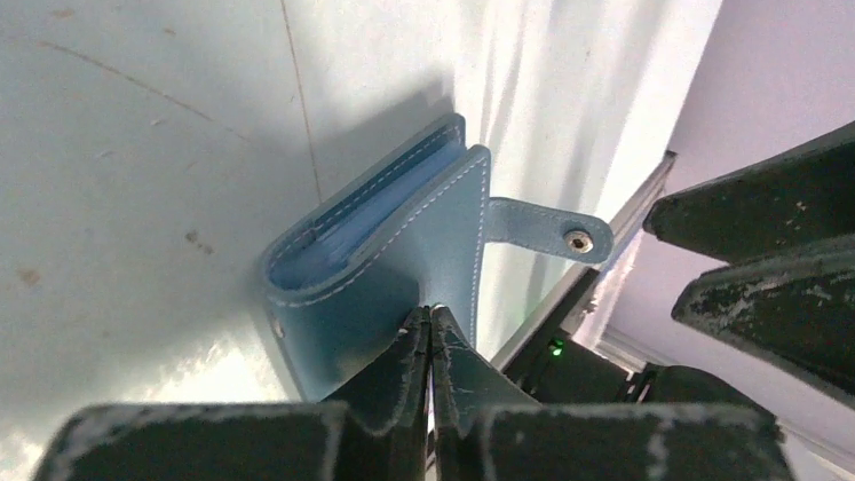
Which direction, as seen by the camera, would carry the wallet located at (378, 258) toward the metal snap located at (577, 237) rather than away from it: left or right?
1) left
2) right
2) right
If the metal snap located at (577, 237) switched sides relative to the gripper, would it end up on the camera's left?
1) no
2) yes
2) yes
